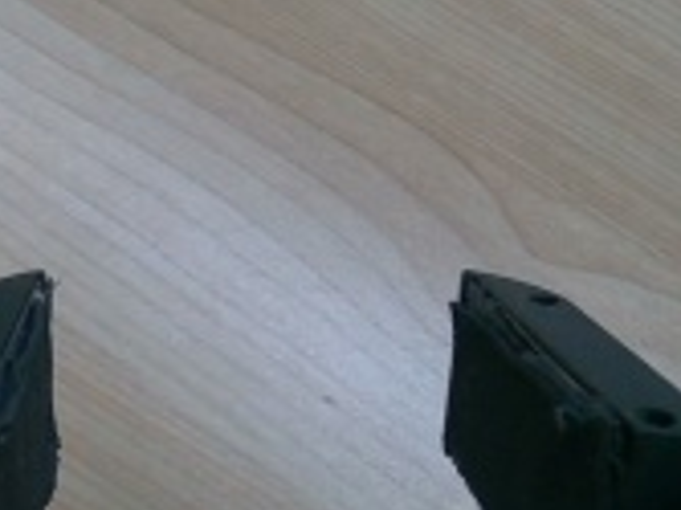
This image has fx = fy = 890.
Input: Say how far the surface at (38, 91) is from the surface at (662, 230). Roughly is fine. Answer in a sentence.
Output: The estimated distance from the surface at (662, 230) to the surface at (38, 91) is 147 millimetres.
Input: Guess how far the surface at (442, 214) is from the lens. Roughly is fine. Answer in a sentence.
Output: The range from the camera to the surface at (442, 214) is 208 millimetres.
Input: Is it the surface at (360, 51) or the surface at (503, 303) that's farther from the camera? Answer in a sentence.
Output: Between the surface at (360, 51) and the surface at (503, 303), the one lying at greater depth is the surface at (360, 51).
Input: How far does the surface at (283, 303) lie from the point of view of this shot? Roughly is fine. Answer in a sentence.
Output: The surface at (283, 303) appears at a camera distance of 195 millimetres.
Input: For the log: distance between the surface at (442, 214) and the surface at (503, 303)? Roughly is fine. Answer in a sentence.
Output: As the crow flies, the surface at (442, 214) to the surface at (503, 303) is 112 millimetres.
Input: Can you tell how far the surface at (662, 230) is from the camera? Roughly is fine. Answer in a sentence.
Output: Along the camera's viewing axis, the surface at (662, 230) is 214 millimetres out.
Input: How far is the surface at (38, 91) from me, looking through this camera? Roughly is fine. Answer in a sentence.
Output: The camera is separated from the surface at (38, 91) by 204 millimetres.
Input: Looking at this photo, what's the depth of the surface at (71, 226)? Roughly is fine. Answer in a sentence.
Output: The surface at (71, 226) is at a depth of 193 millimetres.
